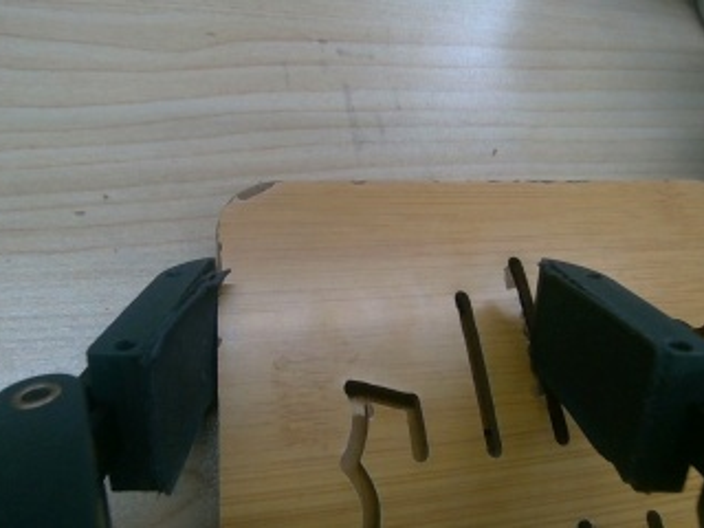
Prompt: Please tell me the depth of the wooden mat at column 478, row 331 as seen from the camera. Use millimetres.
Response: 95 mm.

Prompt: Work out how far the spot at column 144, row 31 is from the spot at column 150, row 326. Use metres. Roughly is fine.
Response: 0.12 m.

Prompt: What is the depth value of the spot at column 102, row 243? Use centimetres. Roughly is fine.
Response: 11 cm.

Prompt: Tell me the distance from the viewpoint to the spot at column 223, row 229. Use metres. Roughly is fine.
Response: 0.09 m.

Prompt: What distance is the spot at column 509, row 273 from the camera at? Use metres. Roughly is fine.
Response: 0.10 m.

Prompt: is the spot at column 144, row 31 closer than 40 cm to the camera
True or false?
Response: True.

